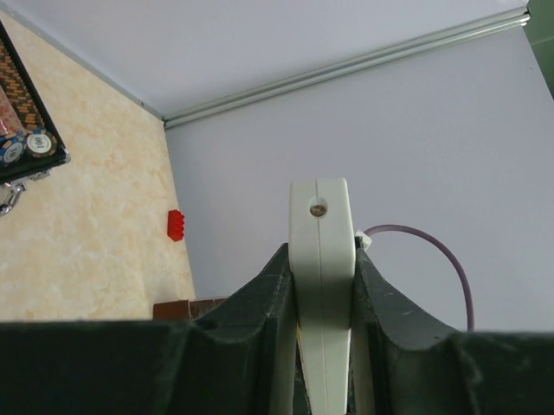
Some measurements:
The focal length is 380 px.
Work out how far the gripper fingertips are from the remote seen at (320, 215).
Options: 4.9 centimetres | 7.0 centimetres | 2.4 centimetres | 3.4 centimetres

3.4 centimetres

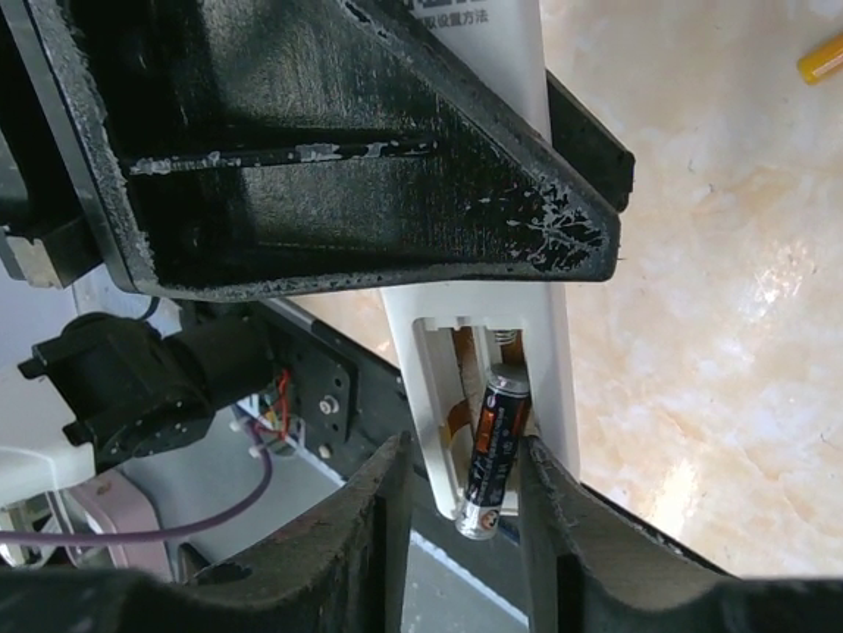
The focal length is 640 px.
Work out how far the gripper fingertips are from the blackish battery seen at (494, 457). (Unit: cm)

0.8 centimetres.

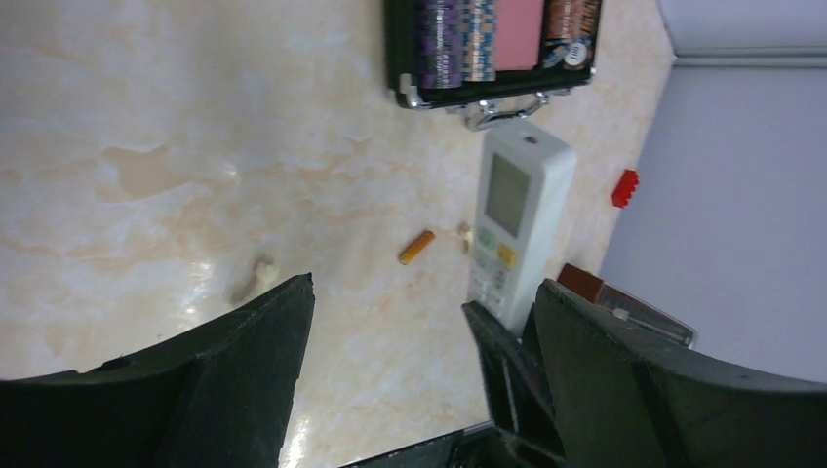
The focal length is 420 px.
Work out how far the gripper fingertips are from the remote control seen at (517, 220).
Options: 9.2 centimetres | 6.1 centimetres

6.1 centimetres

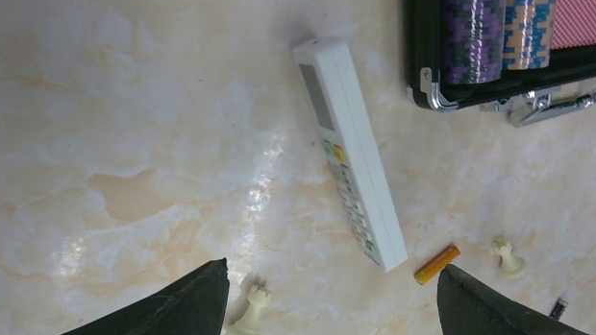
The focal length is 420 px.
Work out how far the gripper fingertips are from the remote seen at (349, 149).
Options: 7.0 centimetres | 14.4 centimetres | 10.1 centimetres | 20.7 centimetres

10.1 centimetres

